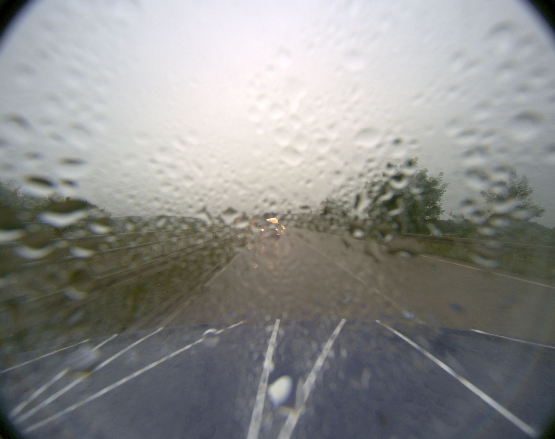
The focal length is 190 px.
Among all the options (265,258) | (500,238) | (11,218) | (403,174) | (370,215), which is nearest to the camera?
(265,258)

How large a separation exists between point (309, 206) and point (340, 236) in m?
29.7

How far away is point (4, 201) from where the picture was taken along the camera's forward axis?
65.5 feet

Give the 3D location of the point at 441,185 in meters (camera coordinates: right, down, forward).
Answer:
(11.29, -2.52, 13.48)

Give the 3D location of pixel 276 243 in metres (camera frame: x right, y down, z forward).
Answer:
(-0.15, 1.54, 13.50)

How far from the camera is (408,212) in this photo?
14035 millimetres

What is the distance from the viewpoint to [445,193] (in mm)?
14221

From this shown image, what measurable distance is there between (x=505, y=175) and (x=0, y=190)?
4176 cm

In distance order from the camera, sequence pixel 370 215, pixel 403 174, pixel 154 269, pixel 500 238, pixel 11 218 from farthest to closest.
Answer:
pixel 11 218
pixel 370 215
pixel 403 174
pixel 500 238
pixel 154 269

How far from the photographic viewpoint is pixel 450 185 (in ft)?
45.8

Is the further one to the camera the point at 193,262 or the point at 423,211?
the point at 423,211

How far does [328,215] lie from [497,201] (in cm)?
1912

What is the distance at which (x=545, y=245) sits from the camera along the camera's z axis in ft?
28.7

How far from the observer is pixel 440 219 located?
14.1 m

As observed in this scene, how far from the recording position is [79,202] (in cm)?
2792

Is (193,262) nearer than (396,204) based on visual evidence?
Yes

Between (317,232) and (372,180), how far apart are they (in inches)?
330

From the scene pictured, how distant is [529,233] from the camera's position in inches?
390

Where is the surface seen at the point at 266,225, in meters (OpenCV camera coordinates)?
(-1.22, 0.35, 20.24)

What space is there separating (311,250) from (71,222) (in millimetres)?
31091

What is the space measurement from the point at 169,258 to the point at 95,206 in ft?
109

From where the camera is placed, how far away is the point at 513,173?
397 inches
